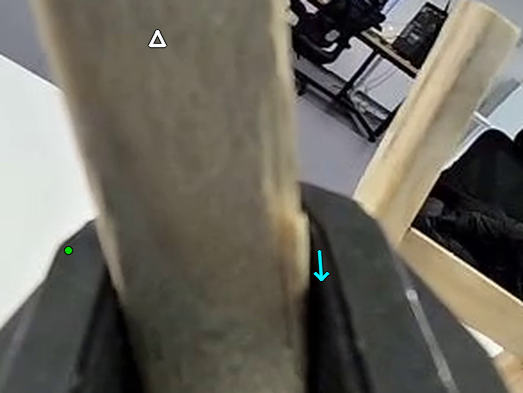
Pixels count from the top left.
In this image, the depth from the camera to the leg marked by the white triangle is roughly 2.2in.
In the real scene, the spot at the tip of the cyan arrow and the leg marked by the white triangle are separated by 1.4in, point to point.
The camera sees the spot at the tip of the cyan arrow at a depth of 2.6in.
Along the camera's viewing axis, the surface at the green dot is 2.7in out.
